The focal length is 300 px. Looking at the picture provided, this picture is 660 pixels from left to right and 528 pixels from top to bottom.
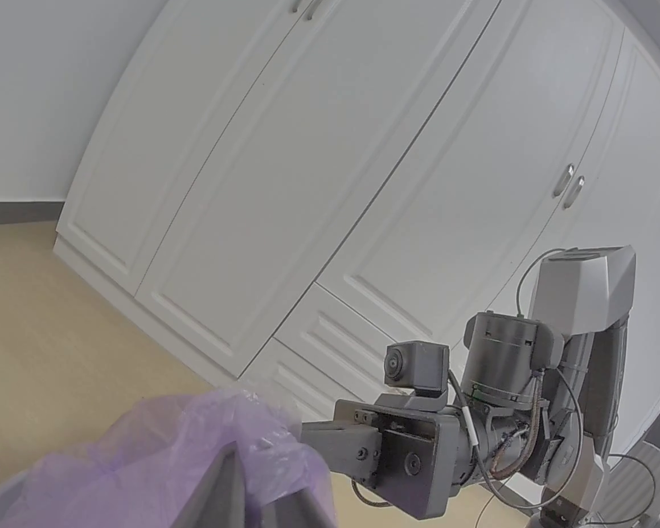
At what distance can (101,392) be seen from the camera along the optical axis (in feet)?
1.608

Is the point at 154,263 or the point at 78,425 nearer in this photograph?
the point at 78,425

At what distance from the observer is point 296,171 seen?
69.9 cm

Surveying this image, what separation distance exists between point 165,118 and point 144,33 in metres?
0.506

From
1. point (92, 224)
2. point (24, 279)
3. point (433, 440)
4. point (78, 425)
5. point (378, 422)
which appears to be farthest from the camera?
point (92, 224)

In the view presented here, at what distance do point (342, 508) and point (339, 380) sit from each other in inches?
15.29

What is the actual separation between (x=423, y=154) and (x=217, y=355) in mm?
747

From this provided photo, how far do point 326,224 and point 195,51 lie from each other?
1.936 feet

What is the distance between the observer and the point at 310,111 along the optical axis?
0.681 m

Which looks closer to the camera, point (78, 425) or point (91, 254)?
point (78, 425)

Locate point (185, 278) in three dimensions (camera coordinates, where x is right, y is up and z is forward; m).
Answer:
(-0.385, -0.035, 0.733)

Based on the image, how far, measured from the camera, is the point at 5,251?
0.553 metres

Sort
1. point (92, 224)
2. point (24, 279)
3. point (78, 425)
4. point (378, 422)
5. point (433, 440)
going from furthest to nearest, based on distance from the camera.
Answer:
1. point (92, 224)
2. point (24, 279)
3. point (78, 425)
4. point (378, 422)
5. point (433, 440)

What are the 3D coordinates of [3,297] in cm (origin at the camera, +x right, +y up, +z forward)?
(-80.4, -6.6, 44.5)

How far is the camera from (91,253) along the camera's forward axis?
723 millimetres

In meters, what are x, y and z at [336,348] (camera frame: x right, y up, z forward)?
(0.021, -0.214, 0.751)

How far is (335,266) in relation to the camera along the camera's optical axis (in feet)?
2.389

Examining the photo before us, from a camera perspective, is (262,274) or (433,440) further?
(262,274)

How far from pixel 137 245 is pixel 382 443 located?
0.821 metres

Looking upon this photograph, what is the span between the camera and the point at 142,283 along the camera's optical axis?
73.6 cm

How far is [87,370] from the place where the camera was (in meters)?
0.505

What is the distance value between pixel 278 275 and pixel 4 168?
93.6 centimetres

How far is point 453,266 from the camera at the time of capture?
2.407 feet
